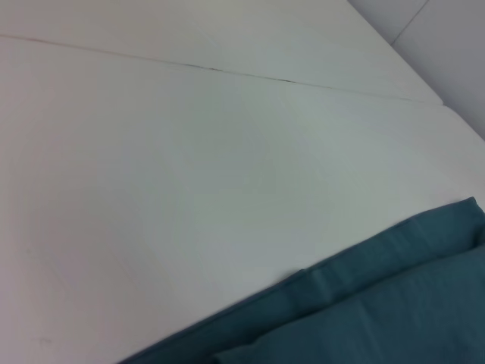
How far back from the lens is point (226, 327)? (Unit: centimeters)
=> Close to 25.7cm.
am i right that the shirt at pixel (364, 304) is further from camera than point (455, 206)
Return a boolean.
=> False
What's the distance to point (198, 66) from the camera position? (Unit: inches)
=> The camera is 17.8in from point (198, 66).
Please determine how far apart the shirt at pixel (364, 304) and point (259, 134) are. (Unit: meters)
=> That's roughly 0.175m.
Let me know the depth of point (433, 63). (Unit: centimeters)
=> Somewhere near 92.1cm.
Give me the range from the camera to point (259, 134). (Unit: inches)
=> Looks like 16.7in.
